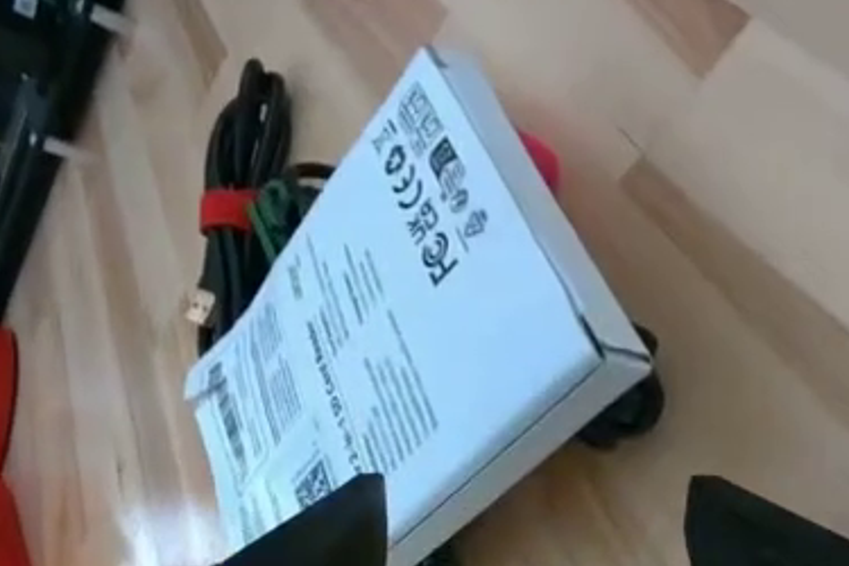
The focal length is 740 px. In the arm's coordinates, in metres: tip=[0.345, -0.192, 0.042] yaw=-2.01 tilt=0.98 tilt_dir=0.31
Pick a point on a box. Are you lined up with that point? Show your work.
Box: pixel (404, 309)
Where the gripper would land, going straight down: (713, 535)
Error right in the picture ≈ -0.032 m
Error up in the picture ≈ 0.042 m
Picture right, in the arm's axes = (cos(yaw), sin(yaw)) = (cos(-2.01), sin(-2.01)) = (-0.425, -0.905)
Picture up, in the arm's axes = (-sin(yaw), cos(yaw)) = (0.905, -0.425)
Move = error right * picture right + error up * picture up = -0.032 * (-0.425, -0.905) + 0.042 * (0.905, -0.425) = (0.052, 0.011) m
Goal = tip + move = (0.345, -0.192) + (0.052, 0.011) = (0.397, -0.181) m
Length of the move = sqrt(0.052^2 + 0.011^2) = 0.053 m
Lined up (within 0.02 m)? 0.053 >= 0.02, so no
